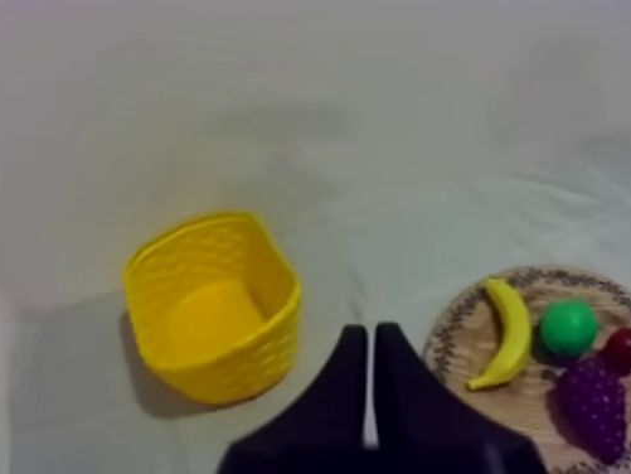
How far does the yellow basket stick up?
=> Its top is 11.3 cm up.
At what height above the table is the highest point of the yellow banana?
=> It reaches 3.9 cm.
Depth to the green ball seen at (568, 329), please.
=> The depth is 50.7 cm.
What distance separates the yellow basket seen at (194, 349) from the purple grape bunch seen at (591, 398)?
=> They're about 48.1 cm apart.
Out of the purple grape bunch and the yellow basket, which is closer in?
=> The purple grape bunch sits closer.
